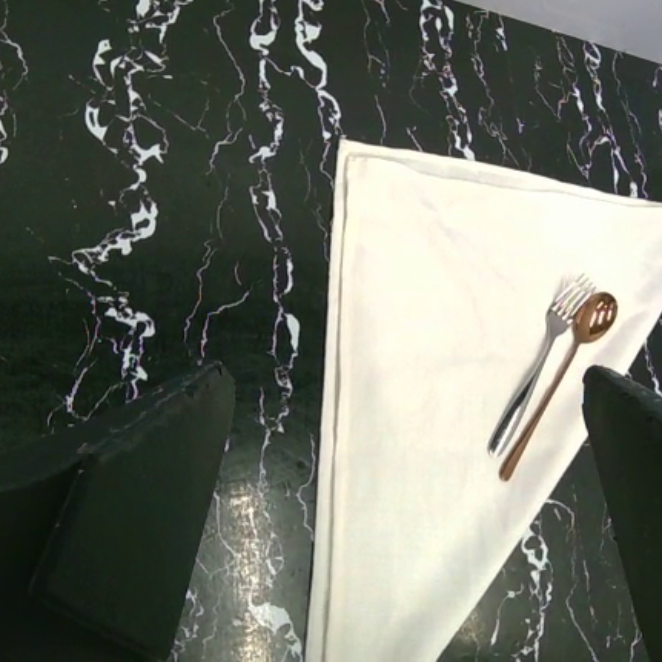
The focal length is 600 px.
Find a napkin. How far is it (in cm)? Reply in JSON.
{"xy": [455, 254], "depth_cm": 52.0}
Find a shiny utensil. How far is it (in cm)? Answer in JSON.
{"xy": [595, 317], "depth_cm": 56.2}
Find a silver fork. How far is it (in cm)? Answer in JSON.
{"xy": [561, 312], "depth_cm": 56.3}
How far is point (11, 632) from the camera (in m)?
0.07
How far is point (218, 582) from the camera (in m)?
0.37
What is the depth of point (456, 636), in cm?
43.8
